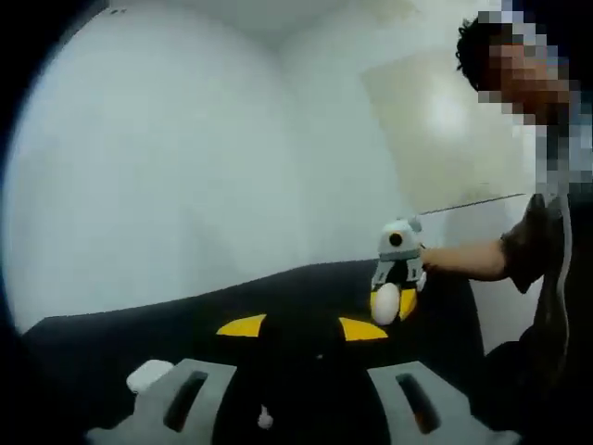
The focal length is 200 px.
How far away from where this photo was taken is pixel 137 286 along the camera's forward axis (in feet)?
1.358

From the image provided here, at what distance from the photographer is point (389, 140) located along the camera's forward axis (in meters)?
0.706

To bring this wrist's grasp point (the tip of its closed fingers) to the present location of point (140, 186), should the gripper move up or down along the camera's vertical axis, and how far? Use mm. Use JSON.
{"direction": "up", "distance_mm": 182}

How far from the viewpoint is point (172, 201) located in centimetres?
54.5

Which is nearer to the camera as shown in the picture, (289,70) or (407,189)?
(407,189)

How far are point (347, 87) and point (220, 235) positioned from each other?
0.913m

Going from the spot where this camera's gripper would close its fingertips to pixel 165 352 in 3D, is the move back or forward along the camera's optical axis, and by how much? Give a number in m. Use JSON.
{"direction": "forward", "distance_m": 0.050}

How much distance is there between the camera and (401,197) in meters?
0.704

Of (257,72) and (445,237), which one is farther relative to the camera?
(257,72)

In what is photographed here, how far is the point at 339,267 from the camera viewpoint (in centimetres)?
73.9

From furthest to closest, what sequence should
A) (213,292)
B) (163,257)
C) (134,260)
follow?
1. (213,292)
2. (163,257)
3. (134,260)

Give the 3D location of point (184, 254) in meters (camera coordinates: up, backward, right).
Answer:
(-0.086, -0.558, -0.383)

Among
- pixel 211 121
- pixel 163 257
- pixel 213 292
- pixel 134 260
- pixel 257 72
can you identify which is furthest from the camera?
pixel 257 72

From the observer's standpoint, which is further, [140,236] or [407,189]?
[407,189]

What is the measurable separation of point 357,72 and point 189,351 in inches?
46.66

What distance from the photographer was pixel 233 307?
39.7 cm

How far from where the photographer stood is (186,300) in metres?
0.472

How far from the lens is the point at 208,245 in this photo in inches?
24.76

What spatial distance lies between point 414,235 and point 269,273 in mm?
645

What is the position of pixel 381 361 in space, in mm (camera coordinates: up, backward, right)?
(-54, -61, 32)

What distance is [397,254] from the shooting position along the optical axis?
0.314 meters

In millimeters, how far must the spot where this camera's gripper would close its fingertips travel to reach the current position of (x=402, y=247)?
253

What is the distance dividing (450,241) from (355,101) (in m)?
0.751

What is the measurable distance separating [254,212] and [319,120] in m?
0.584

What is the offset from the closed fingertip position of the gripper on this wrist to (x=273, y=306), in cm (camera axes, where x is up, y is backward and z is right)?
(-11.2, -25.7, -5.5)

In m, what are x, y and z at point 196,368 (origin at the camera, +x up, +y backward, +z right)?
(-0.050, -0.049, -0.037)

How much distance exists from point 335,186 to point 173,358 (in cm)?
86.2
